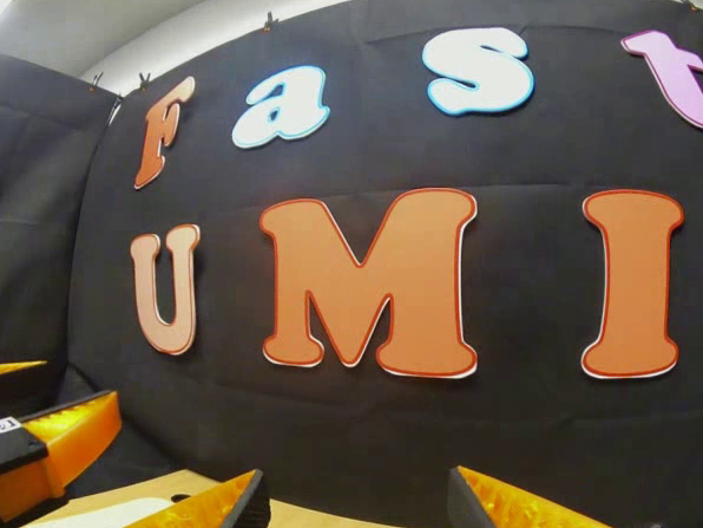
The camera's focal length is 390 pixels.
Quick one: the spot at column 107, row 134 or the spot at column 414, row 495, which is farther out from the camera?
The spot at column 107, row 134 lies farther out.
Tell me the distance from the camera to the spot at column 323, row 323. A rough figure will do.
It's about 572 mm away.
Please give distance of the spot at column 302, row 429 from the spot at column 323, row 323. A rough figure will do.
209 mm
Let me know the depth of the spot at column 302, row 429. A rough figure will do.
It's about 580 mm away.
